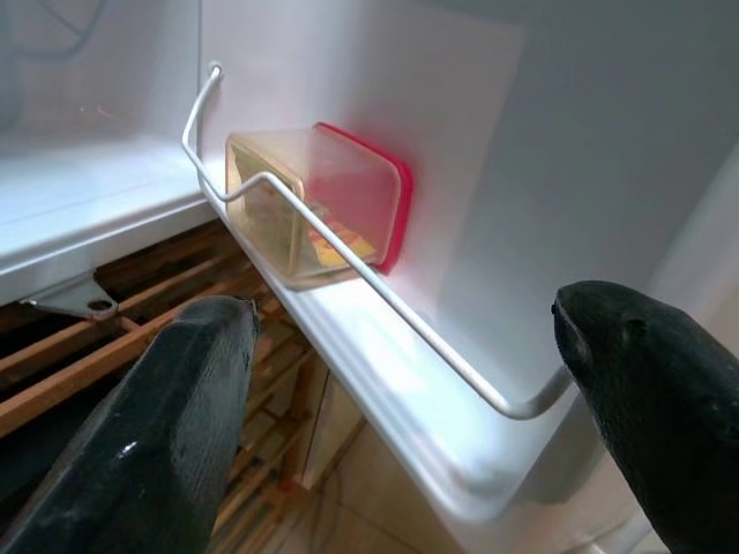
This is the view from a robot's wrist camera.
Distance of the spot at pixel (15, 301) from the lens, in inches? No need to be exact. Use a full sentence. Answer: The spot at pixel (15, 301) appears at a camera distance of 12 inches.
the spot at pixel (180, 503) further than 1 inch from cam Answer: Yes
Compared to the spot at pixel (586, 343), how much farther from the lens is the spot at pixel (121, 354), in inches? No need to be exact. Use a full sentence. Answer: In this image, the spot at pixel (121, 354) is behind the spot at pixel (586, 343) by roughly 9 inches.
